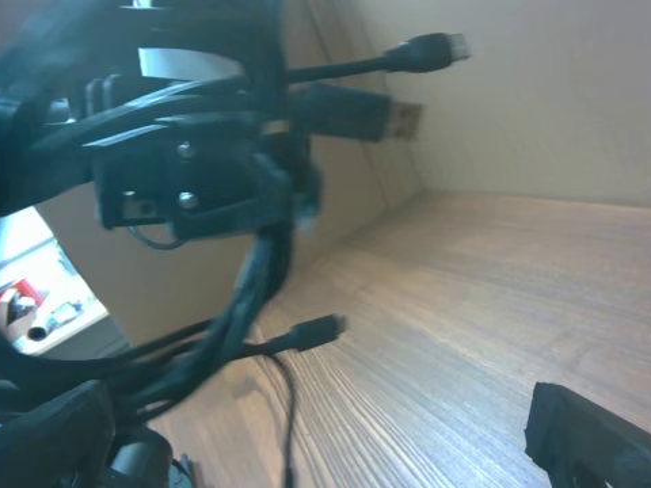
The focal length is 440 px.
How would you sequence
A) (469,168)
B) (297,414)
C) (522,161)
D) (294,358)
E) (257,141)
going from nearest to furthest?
1. (257,141)
2. (297,414)
3. (294,358)
4. (522,161)
5. (469,168)

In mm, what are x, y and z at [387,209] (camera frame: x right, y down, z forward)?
(159, -89, 1128)

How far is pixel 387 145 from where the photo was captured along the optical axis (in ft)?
3.588

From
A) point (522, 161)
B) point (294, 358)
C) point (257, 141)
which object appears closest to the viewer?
point (257, 141)

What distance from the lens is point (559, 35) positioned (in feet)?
2.083

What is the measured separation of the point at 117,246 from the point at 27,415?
88.3cm

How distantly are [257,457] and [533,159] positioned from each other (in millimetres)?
673

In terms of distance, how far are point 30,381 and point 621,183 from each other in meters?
0.780

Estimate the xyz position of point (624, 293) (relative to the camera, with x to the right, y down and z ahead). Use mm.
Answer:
(359, 59, 521)

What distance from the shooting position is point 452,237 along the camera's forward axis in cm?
84.0

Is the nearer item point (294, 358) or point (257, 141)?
point (257, 141)

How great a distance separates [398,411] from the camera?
51.4cm

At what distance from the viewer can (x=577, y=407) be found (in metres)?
0.080

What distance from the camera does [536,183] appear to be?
81.8 cm

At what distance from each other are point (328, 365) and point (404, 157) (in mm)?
637

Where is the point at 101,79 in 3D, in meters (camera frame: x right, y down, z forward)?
(-0.089, -0.066, 0.174)

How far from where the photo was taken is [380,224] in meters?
1.058

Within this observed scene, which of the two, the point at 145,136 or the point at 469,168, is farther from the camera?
the point at 469,168

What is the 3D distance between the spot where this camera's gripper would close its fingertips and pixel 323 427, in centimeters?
48.8

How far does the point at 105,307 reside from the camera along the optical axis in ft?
2.902

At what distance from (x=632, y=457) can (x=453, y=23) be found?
84.9 cm

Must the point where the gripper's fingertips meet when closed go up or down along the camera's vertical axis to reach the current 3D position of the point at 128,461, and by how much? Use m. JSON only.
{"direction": "down", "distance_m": 0.161}

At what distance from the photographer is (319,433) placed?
0.537 metres

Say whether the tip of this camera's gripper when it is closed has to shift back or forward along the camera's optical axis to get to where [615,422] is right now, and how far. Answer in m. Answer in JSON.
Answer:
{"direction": "back", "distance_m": 0.022}

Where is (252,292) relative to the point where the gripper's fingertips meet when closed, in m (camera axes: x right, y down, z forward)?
(-0.026, -0.018, 0.061)

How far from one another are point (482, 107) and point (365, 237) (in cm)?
37.7

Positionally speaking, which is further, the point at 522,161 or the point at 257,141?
the point at 522,161
